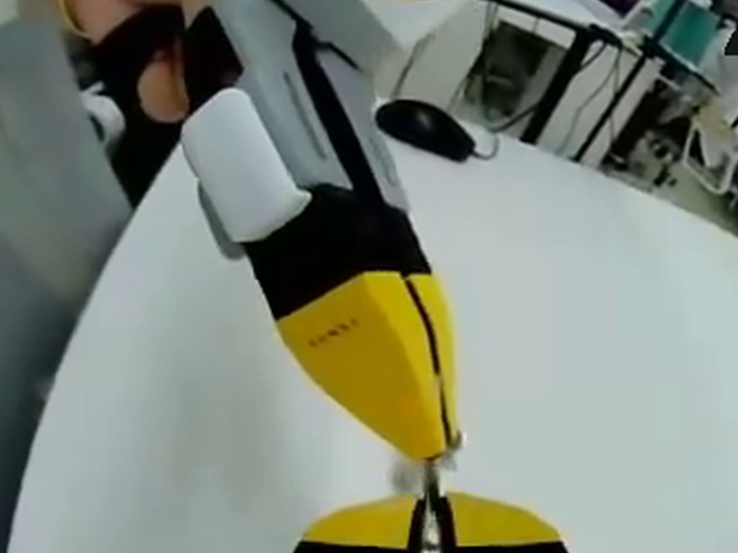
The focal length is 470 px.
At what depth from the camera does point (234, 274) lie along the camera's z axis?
11.88 inches

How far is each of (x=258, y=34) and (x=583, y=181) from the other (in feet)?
1.795

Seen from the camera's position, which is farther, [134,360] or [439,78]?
[439,78]

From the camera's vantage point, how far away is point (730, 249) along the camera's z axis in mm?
594

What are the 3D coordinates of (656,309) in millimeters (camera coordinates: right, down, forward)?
(289, 33, 413)

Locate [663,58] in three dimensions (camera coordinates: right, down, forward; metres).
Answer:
(1.111, -0.862, 1.423)

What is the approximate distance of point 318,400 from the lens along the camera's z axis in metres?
0.259

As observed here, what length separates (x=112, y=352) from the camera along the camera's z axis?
0.784ft

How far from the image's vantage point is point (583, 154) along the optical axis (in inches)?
75.98

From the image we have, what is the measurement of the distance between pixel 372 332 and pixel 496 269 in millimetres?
300

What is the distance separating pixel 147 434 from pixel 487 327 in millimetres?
237

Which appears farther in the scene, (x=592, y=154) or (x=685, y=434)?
(x=592, y=154)

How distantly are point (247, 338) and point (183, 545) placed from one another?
0.127 m

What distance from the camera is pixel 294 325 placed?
102 millimetres

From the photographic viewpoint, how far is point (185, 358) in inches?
9.91

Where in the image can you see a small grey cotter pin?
(436, 467)

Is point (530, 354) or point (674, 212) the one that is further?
point (674, 212)

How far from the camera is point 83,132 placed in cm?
26.8
